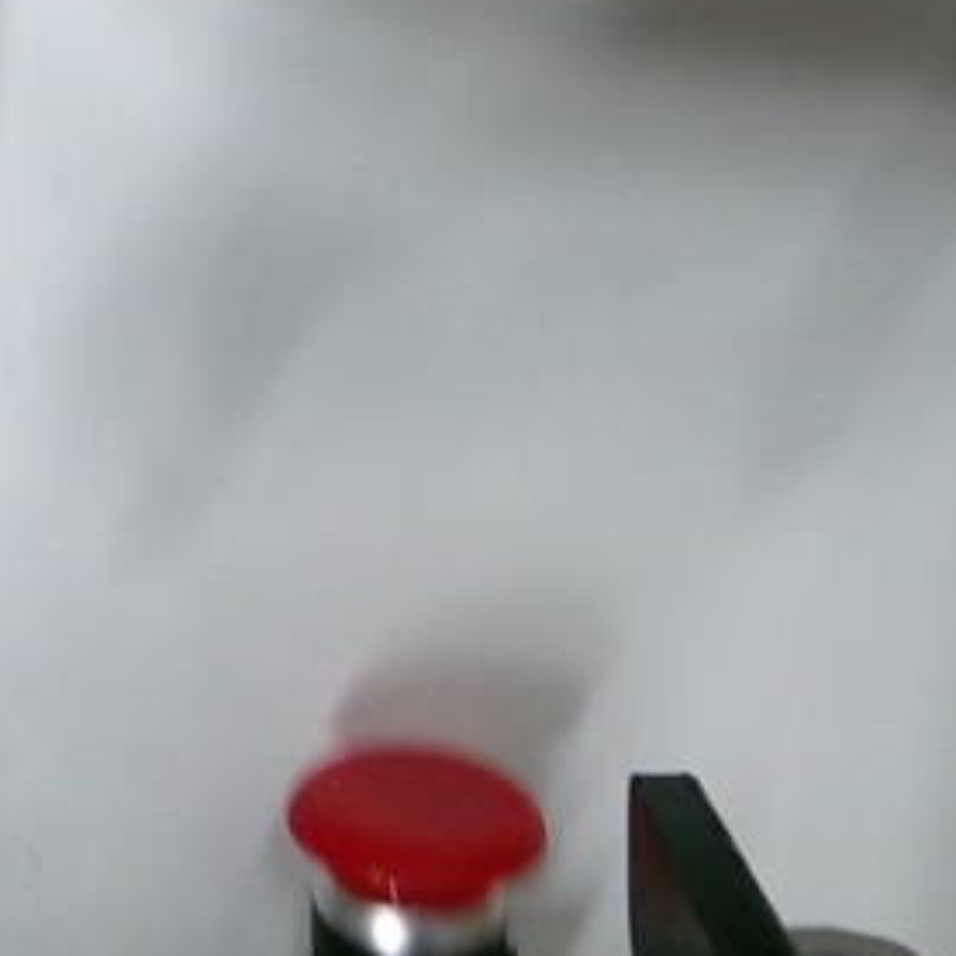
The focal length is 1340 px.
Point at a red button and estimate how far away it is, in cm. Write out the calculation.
Position in the image: (415, 864)
Opposite edges: (290, 795), (541, 857)
Size in the image = sqrt((541 - 290)**2 + (857 - 795)**2) = 259 px
Actual size ~ 4.7 cm
Depth = focal length * actual size / size in the image = 1340 * 4.7 / 259 = 24.3 cm
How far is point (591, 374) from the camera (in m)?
0.260
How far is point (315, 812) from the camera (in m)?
0.247
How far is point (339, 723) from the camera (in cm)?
26.4
